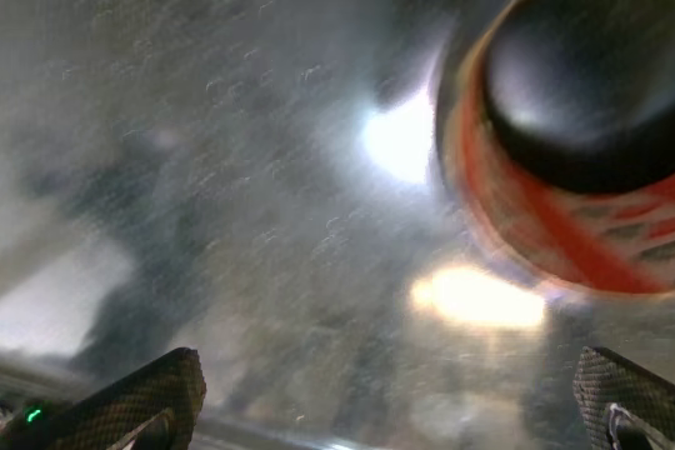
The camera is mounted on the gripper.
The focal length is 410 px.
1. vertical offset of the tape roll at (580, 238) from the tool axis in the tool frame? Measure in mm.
up by 15 millimetres
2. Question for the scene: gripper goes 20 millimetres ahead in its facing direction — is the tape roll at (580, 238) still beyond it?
yes
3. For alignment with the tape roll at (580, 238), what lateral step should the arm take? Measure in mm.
right by 55 millimetres
